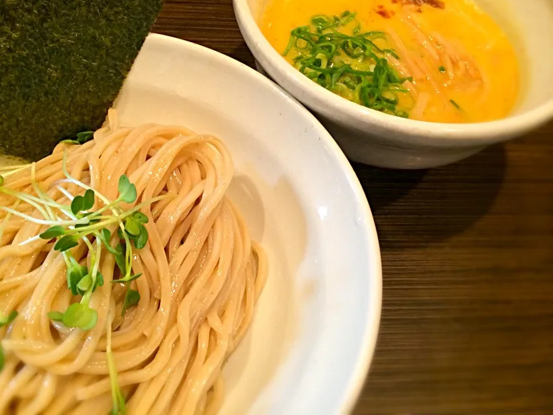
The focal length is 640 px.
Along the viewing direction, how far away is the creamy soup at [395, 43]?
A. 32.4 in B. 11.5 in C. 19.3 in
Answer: B
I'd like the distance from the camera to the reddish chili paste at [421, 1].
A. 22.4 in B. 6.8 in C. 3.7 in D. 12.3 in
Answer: D
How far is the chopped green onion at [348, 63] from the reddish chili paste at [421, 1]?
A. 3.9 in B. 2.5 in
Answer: B
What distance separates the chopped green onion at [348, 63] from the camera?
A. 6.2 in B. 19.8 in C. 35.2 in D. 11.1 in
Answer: D
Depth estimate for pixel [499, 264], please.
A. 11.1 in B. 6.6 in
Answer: A
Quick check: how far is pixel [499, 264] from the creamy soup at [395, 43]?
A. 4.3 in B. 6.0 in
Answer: A
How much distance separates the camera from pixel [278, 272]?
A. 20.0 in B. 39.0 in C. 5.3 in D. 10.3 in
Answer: D
